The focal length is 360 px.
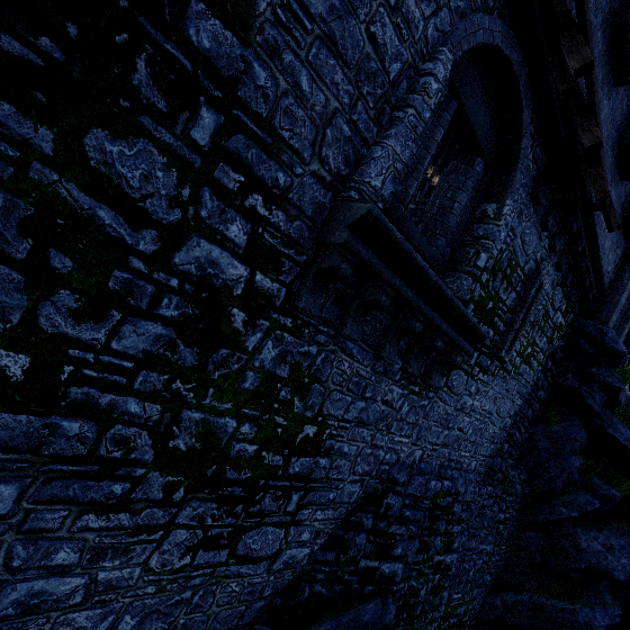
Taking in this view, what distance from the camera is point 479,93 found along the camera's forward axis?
5.94 m

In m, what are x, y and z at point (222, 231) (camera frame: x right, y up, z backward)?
(-0.89, 0.80, -3.53)

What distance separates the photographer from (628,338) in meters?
22.7

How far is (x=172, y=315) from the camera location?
344 cm

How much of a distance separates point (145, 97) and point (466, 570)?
1315cm

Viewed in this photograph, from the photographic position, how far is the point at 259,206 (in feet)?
12.1

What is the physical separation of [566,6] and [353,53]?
3.23m

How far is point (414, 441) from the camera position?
723cm

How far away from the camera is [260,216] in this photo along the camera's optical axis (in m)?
3.74

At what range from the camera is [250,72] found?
3.31 meters

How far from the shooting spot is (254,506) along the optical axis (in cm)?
483

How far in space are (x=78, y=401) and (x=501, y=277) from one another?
7.66 metres

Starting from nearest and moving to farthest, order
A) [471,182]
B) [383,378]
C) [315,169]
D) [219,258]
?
[219,258] < [315,169] < [383,378] < [471,182]

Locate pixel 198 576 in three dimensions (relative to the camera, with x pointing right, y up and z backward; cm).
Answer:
(-150, -338, -453)

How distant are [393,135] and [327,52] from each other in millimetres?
1132

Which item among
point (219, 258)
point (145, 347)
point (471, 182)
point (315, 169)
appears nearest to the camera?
point (145, 347)

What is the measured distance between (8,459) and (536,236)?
9612 mm

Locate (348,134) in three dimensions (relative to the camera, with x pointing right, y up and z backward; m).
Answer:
(0.38, 2.02, -4.15)

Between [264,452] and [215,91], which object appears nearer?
[215,91]

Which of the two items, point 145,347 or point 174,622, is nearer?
point 145,347

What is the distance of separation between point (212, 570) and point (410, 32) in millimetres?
7118

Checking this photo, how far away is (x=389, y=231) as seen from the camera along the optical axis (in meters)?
4.10

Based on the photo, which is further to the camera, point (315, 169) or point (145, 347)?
point (315, 169)
